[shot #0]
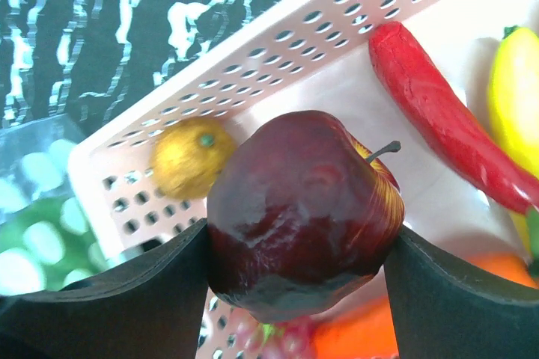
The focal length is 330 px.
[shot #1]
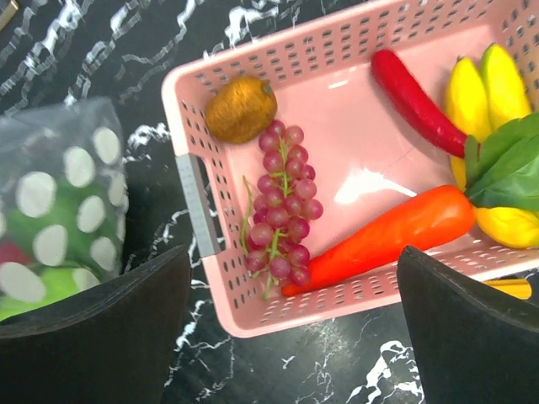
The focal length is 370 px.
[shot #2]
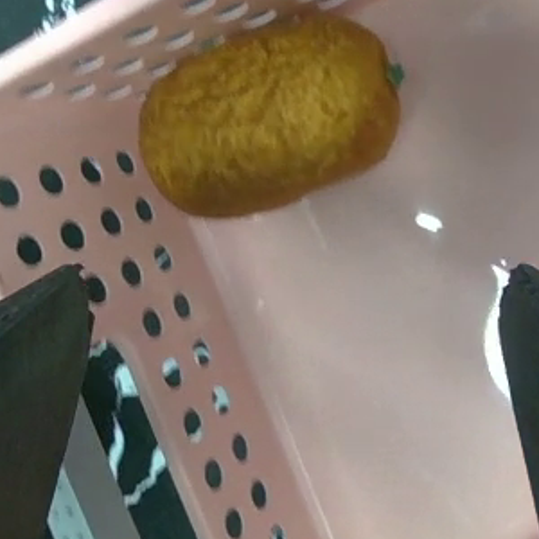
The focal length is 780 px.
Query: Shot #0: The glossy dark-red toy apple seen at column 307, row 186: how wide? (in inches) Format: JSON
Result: {"estimate_in": 3.1}
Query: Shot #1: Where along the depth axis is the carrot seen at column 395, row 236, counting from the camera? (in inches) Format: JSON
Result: {"estimate_in": 11.5}
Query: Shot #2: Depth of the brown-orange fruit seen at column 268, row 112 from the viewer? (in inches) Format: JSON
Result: {"estimate_in": 6.8}
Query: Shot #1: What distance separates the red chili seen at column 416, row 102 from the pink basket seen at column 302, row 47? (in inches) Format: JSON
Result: {"estimate_in": 3.9}
